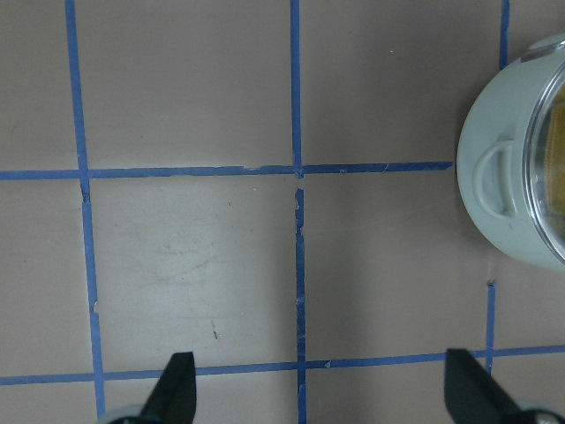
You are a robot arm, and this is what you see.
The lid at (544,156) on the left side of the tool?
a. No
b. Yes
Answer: a.
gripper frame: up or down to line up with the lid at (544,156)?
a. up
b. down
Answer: a.
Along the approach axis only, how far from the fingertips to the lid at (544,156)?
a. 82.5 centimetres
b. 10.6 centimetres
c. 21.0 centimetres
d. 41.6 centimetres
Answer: c.
